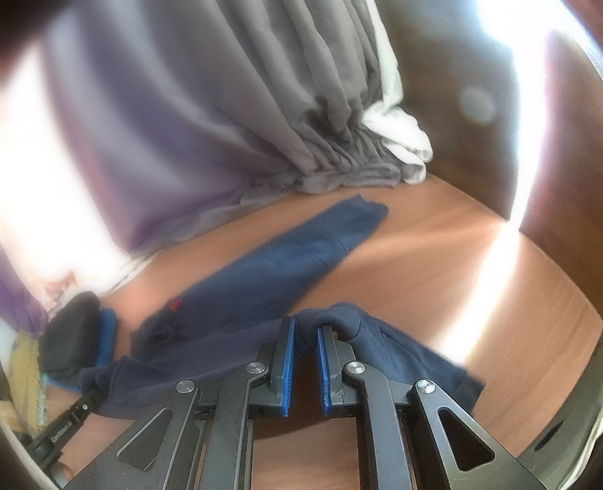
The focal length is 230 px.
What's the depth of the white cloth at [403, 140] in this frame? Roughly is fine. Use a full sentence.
Looking through the camera, the white cloth at [403, 140] is about 0.39 metres away.
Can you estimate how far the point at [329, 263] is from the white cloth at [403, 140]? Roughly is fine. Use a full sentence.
Taking depth into account, the white cloth at [403, 140] and the point at [329, 263] are 0.31 metres apart.
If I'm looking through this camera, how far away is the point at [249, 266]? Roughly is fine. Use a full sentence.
From where the picture was taken, the point at [249, 266] is about 0.32 metres away.
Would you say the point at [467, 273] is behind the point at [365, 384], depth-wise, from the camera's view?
Yes
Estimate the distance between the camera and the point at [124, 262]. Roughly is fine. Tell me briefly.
The depth of the point at [124, 262] is 0.46 metres.
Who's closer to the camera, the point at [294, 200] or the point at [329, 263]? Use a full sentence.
Comparing the point at [294, 200] and the point at [329, 263], the smaller distance from the camera belongs to the point at [329, 263].
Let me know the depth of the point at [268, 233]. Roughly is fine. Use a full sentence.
Measured from the camera, the point at [268, 233] is 0.44 metres away.
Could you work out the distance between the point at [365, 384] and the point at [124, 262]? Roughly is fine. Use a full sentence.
The point at [365, 384] and the point at [124, 262] sit about 0.62 metres from each other.
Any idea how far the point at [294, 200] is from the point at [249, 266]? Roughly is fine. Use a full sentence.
The actual distance between the point at [294, 200] and the point at [249, 266] is close to 0.22 metres.
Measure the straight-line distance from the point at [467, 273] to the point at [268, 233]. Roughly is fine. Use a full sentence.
From the point at [467, 273] to the point at [268, 233] it is 0.35 metres.
